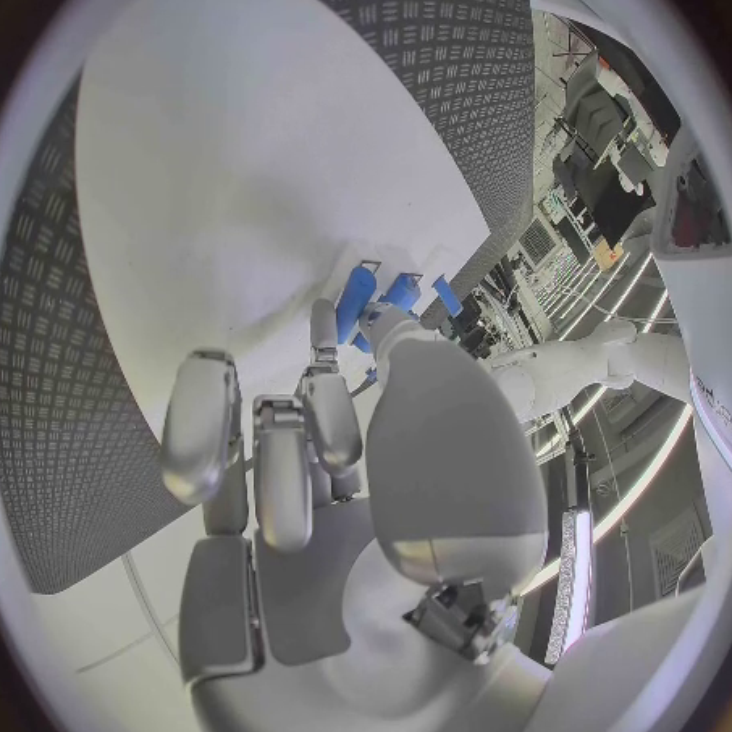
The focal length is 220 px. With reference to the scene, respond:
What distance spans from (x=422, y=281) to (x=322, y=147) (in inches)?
7.05

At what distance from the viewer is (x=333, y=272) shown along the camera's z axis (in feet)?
0.410

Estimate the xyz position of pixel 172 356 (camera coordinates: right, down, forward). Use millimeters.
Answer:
(-100, -4, 86)

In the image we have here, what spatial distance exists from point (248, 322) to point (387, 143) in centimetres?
10.1

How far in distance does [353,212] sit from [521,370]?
35.7 centimetres

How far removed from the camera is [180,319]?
7.8 cm

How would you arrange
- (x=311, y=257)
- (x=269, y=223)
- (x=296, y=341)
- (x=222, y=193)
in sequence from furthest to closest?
1. (x=296, y=341)
2. (x=311, y=257)
3. (x=269, y=223)
4. (x=222, y=193)

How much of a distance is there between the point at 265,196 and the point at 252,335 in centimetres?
6.9

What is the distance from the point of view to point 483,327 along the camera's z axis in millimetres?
1420

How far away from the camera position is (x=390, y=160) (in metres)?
0.088

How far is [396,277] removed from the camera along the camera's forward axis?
176 mm

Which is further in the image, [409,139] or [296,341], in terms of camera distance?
[296,341]

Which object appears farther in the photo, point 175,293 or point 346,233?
point 346,233

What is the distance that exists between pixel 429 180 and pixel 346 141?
67 millimetres

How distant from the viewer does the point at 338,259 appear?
12.0cm

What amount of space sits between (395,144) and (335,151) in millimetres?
32

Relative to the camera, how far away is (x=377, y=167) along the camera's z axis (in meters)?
0.087

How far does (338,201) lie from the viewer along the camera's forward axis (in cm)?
9.0

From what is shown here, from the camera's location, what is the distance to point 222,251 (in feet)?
0.236

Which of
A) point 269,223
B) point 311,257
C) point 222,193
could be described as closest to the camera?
point 222,193

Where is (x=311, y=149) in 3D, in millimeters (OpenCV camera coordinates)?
(-20, -64, 64)

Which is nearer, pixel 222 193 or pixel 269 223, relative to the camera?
pixel 222 193

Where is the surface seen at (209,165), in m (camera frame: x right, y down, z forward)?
(-0.050, -0.051, 0.047)
